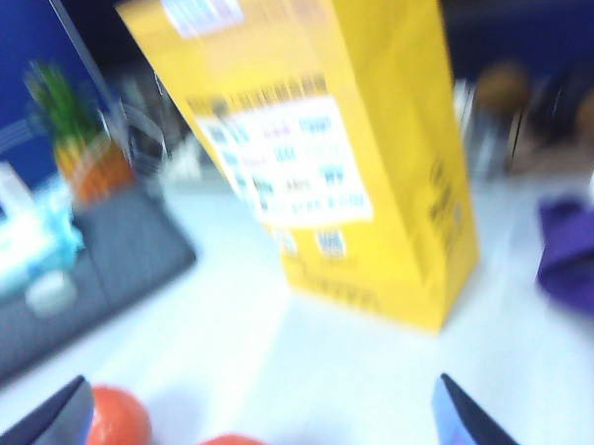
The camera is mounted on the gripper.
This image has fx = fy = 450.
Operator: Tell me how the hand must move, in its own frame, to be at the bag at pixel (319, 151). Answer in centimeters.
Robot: 1.4 cm right, 3.1 cm down, 18.9 cm forward
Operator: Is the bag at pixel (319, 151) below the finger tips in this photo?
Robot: no
